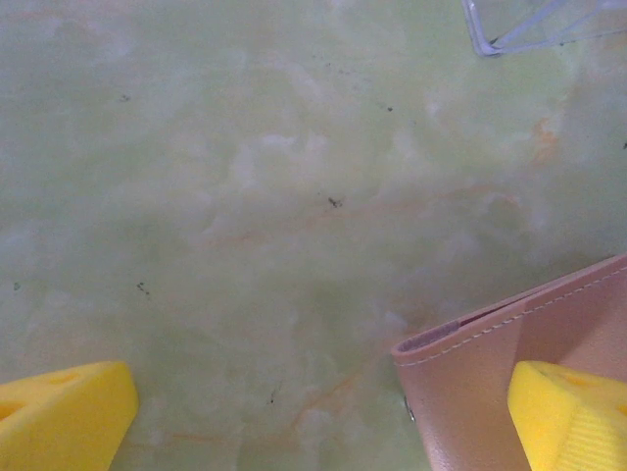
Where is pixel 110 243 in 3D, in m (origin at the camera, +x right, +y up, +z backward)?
(-0.050, -0.002, -0.095)

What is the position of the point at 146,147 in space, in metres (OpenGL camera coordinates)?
(-0.042, 0.022, -0.097)

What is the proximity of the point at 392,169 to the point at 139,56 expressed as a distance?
7.2 cm

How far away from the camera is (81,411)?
0.247ft

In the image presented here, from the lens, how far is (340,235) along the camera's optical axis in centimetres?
10.3

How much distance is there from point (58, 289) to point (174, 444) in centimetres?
4.7

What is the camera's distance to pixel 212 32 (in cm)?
10.1

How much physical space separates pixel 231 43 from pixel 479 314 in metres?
0.10

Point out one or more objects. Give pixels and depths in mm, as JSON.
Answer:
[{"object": "card holder", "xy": [470, 388], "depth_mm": 96}]

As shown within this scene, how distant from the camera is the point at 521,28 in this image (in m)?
0.11

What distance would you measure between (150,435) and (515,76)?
5.48 inches

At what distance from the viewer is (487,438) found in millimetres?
97

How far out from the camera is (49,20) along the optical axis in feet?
0.31

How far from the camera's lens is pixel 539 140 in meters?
0.11

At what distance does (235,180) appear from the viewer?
100 mm
